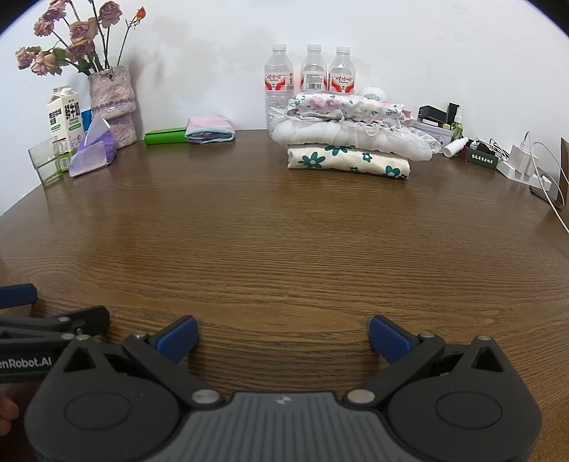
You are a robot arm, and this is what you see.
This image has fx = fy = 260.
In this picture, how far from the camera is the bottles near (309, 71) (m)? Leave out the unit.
0.493
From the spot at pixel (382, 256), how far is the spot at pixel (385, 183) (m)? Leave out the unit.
0.168
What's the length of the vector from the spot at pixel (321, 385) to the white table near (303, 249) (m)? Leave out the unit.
not visible
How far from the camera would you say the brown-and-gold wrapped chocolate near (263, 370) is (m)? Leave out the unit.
no brown-and-gold wrapped chocolate in this image
